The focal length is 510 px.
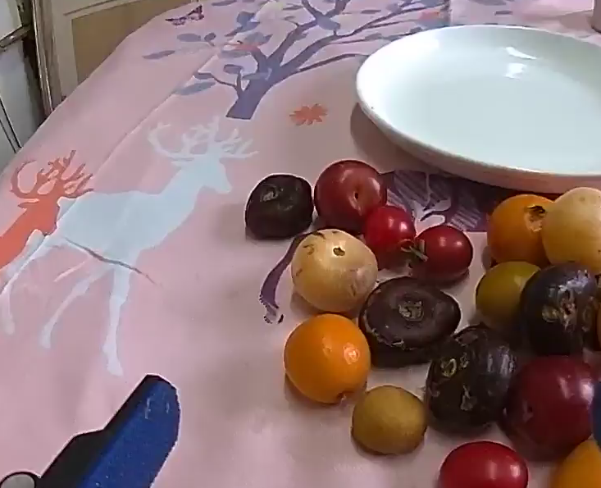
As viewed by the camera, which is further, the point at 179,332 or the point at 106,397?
the point at 179,332

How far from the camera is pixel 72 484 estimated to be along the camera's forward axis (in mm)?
72

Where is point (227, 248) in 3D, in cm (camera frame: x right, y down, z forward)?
(-4.3, 0.2, 29.7)

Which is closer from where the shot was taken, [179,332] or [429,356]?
[429,356]

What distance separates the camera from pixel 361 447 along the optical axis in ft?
0.63

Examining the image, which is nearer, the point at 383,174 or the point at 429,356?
the point at 429,356

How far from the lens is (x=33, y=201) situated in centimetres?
36.0

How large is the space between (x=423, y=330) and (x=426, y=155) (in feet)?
0.42

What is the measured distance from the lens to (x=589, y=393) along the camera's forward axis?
0.517 ft

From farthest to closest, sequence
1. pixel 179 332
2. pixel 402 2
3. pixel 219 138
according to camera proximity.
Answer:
1. pixel 402 2
2. pixel 219 138
3. pixel 179 332

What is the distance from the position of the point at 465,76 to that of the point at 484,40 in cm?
5.6

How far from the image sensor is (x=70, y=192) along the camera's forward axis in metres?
0.36

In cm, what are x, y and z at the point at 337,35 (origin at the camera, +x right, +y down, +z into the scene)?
(3.6, -23.5, 53.7)

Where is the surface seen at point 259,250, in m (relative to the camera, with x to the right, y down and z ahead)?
(-0.024, 0.004, 0.292)

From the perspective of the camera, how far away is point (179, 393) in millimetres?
225

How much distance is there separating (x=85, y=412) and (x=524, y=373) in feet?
0.65

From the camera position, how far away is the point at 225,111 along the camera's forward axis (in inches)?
16.98

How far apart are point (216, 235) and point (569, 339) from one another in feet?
0.69

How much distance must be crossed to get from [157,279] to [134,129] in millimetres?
197

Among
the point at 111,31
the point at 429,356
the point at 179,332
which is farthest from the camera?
the point at 111,31

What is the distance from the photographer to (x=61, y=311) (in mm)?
271

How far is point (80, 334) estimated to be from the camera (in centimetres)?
25.6

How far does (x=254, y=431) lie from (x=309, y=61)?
0.39 metres
